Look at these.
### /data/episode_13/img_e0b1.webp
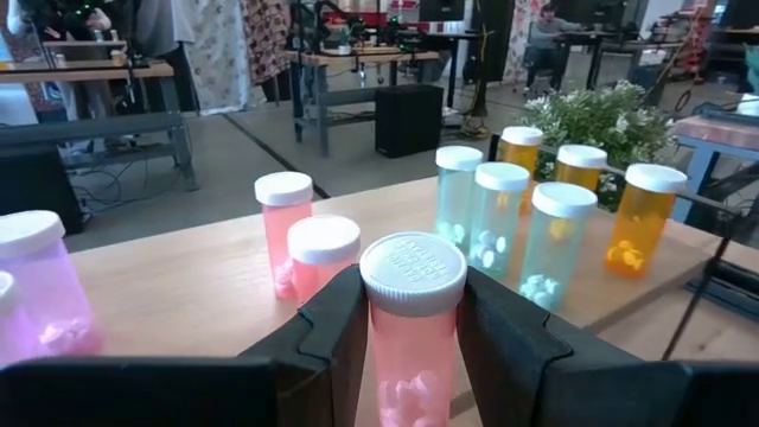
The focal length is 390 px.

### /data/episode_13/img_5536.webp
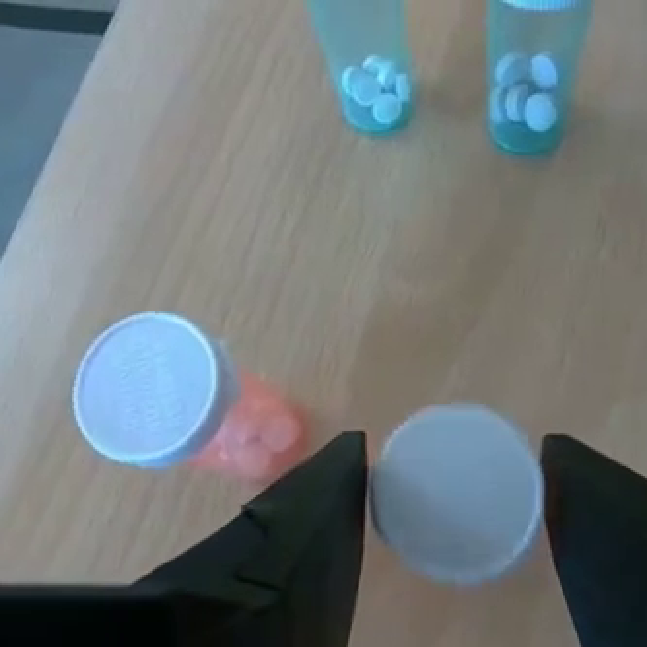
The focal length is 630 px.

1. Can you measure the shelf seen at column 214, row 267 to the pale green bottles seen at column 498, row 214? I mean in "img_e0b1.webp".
0.166 meters.
